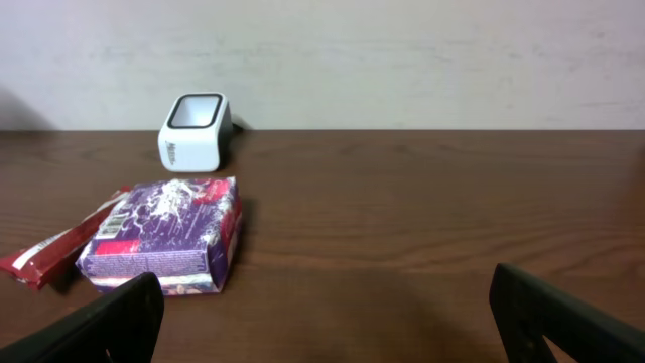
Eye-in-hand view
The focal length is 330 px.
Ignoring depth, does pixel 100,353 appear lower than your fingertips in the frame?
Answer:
Yep
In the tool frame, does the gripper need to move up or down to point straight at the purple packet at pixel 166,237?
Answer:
down
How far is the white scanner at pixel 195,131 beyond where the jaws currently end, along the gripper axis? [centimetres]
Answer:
37.2
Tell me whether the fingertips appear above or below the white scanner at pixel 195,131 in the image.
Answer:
Below
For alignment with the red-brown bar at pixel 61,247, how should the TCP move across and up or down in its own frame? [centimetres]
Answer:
left 24.6; down 11.5
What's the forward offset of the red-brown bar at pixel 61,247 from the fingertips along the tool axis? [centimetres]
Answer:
18.0
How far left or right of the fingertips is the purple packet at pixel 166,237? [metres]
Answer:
left 0.131
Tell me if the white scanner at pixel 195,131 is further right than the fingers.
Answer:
Nope
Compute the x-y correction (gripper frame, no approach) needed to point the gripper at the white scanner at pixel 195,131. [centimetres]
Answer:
left 17.7; down 5.7
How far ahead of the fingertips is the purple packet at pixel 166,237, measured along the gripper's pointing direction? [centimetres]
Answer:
15.9
